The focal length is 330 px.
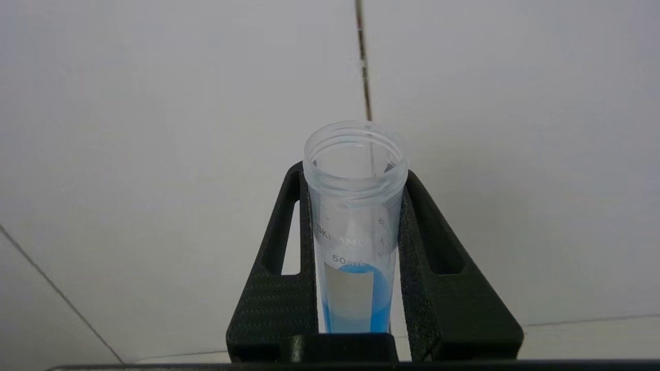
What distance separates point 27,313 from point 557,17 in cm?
69.5

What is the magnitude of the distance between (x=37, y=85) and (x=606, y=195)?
1.745 feet

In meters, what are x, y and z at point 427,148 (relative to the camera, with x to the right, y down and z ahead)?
(0.091, -0.032, 0.300)

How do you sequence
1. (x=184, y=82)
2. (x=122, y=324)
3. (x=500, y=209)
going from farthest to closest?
(x=122, y=324) > (x=500, y=209) > (x=184, y=82)

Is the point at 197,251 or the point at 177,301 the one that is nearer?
the point at 197,251

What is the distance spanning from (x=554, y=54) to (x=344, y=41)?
0.166 meters

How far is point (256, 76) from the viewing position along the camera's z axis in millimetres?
267

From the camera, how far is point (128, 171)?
32.1 cm

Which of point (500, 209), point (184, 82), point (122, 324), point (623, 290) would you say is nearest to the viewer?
point (184, 82)

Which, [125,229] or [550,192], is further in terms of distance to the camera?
[125,229]

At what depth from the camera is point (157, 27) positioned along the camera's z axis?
0.249 m

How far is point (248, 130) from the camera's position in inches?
11.55

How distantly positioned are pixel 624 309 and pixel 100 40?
65.2 cm

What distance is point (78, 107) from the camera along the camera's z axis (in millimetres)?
285

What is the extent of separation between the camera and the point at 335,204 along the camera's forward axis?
10.5 cm

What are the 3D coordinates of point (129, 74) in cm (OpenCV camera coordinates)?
(-16.1, -8.8, 26.8)

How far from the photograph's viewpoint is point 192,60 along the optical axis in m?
0.261

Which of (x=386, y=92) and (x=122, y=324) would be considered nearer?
(x=386, y=92)

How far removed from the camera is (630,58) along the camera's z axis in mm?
262

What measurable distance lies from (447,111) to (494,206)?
0.395 ft

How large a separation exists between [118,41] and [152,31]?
0.096ft

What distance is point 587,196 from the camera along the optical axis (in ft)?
1.082

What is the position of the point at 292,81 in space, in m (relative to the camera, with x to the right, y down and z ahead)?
(-0.028, -0.082, 0.270)
